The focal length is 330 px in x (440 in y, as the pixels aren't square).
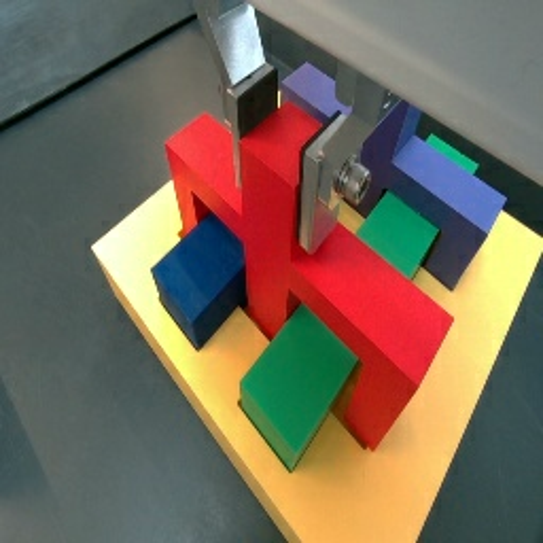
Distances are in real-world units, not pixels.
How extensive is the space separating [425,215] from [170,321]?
0.544 feet

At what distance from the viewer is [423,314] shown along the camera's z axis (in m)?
0.13

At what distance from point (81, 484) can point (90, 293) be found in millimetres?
111

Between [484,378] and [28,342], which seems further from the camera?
[28,342]

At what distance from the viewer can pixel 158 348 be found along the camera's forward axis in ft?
0.71

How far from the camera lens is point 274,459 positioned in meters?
0.17

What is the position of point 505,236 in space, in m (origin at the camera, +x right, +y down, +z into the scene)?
(0.174, -0.019, 0.238)

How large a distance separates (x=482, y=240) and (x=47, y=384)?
0.30 m

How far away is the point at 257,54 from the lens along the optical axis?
0.13m

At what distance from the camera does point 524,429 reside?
0.762ft

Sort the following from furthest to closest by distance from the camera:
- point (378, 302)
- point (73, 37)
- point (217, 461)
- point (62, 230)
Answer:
point (73, 37) > point (62, 230) > point (217, 461) > point (378, 302)

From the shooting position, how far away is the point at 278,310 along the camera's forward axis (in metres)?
0.18

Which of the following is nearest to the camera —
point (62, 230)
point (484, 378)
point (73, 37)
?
point (484, 378)

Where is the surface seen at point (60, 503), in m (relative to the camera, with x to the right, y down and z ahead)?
(-0.130, 0.111, 0.208)

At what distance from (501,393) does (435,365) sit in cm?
9.2

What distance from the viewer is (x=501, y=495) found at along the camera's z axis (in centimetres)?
21.4

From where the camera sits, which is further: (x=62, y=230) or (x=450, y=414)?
(x=62, y=230)

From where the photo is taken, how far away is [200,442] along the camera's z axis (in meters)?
0.23

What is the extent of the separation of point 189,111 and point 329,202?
305 millimetres

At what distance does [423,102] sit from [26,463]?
0.27 metres

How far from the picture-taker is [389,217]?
0.21 meters

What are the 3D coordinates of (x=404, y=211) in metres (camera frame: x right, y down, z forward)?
(0.088, -0.029, 0.210)
